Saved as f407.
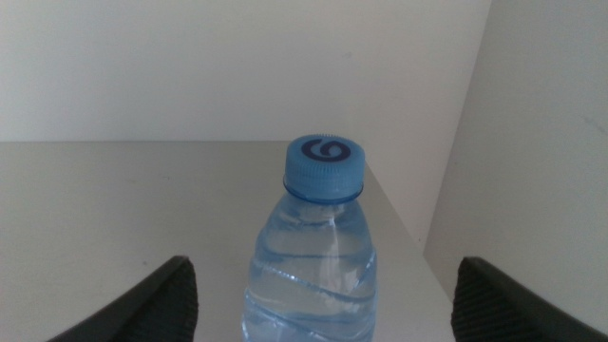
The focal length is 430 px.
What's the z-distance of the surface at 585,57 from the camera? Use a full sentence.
The z-distance from the camera to the surface at 585,57 is 14.7in.
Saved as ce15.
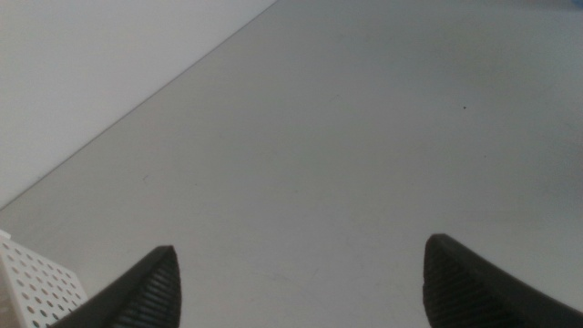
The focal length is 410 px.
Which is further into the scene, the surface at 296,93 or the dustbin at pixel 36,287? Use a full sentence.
Of the surface at 296,93 and the dustbin at pixel 36,287, the one sitting further away is the surface at 296,93.
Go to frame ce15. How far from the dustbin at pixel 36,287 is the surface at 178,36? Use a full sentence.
Measured in 3D, the distance from the surface at 178,36 to the dustbin at pixel 36,287 is 14.6in.
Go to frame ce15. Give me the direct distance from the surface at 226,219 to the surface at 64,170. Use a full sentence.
Going straight from the surface at 226,219 to the surface at 64,170 covers 10.9in.
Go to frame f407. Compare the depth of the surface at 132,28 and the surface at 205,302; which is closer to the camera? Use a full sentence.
Of the surface at 132,28 and the surface at 205,302, the camera is closer to the surface at 205,302.
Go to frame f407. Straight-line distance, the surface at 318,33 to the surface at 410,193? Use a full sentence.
The real-world distance between the surface at 318,33 and the surface at 410,193 is approximately 10.6in.
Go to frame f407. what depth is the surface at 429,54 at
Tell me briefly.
The camera is separated from the surface at 429,54 by 20.5in.
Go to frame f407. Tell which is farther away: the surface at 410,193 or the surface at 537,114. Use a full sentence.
Of the surface at 410,193 and the surface at 537,114, the camera is farther from the surface at 410,193.
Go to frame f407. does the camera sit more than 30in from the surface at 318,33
no
